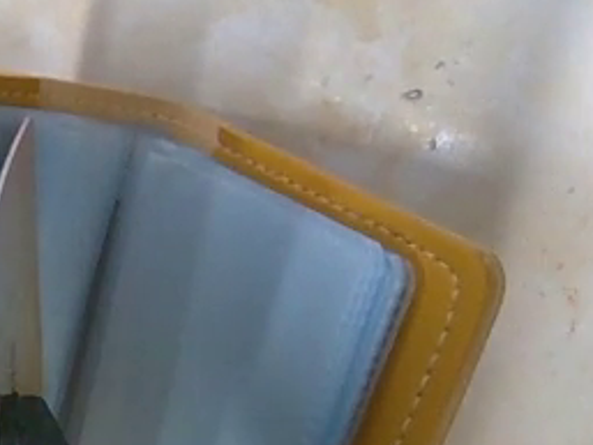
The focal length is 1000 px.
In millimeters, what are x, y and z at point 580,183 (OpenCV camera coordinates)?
(39, -5, 160)

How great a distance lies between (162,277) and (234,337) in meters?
0.014

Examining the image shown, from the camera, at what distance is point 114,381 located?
14.8cm

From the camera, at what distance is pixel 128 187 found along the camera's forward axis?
0.150m

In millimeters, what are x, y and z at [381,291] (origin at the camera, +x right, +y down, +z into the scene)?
(10, 9, 131)

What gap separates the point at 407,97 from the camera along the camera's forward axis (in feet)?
0.542

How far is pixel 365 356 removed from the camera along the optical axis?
13.3cm

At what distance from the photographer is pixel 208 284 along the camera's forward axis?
0.470ft

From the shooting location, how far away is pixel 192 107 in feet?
0.570

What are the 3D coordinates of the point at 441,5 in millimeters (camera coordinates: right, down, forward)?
(20, -32, 162)

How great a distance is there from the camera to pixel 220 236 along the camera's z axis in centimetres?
14.3

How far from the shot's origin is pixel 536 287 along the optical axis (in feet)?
0.536

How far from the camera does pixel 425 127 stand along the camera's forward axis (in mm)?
165

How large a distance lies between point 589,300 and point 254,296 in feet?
0.170
